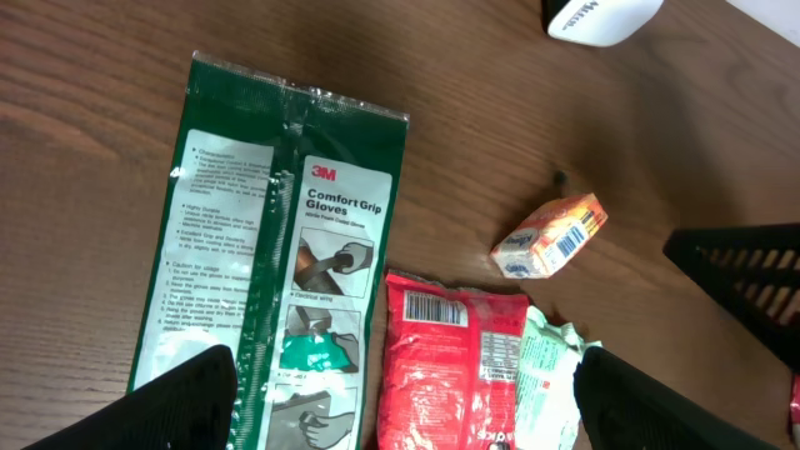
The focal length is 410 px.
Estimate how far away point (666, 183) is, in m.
0.40
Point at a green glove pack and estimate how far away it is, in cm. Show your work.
Pixel: (284, 174)
Opposite edges: (159, 239), (379, 282)
Span in pixels = sqrt((379 - 159)^2 + (282 - 239)^2) = 224 px
Physical span: about 13.4 cm
Depth = focal length * physical span / span in pixels = 410 * 13.4 / 224 = 24.5 cm
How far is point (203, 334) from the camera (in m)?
0.23
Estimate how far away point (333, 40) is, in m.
0.29
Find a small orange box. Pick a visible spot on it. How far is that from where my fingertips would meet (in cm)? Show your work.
Where the fingertips would meet: pixel (398, 369), depth: about 9.5 cm
Small orange box: pixel (551, 235), depth: about 27.7 cm
Forward = object depth - fingertip depth = 27.7 - 9.5 = 18.2 cm
Right of the fingertips: about 10.3 cm
Down from the fingertips: about -2.7 cm
Straight-line distance = sqrt(forward^2 + right^2 + down^2) = sqrt(18.2^2 + 10.3^2 + (-2.7)^2) = 21.1 cm
